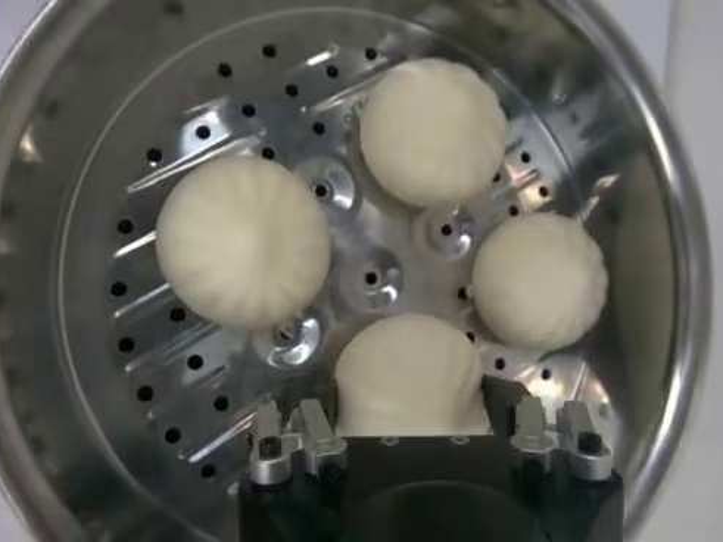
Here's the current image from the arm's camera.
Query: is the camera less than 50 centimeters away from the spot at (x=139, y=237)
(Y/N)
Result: Y
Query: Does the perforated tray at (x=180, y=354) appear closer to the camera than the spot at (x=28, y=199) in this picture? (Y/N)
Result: N
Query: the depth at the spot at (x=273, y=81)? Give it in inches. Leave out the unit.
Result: 10
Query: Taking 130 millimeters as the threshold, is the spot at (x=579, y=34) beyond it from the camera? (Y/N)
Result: Y
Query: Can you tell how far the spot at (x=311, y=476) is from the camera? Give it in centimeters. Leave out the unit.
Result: 15
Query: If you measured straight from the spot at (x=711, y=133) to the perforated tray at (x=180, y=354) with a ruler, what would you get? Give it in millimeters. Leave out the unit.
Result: 473
